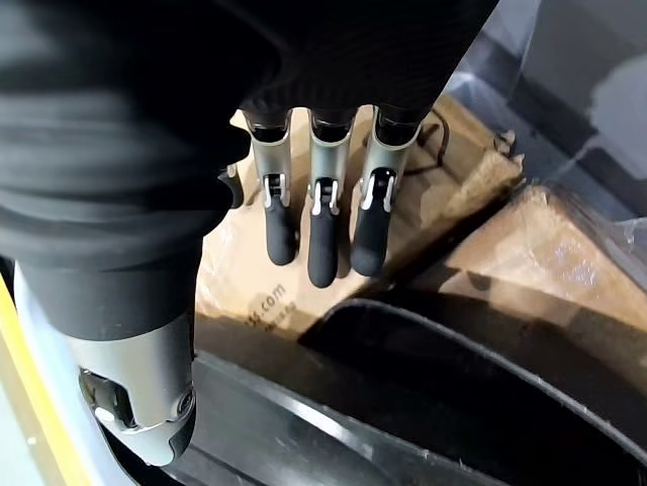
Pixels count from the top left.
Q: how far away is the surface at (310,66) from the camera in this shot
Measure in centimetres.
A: Estimated at 6.8 centimetres.
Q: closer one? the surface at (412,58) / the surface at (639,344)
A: The surface at (412,58), it seems.
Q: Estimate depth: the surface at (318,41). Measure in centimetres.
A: 6.3 centimetres, roughly.
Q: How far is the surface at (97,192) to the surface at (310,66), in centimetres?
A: They're about 4.9 centimetres apart.
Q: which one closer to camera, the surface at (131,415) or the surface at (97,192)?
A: Should be the surface at (97,192).
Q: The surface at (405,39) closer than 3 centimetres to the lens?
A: No
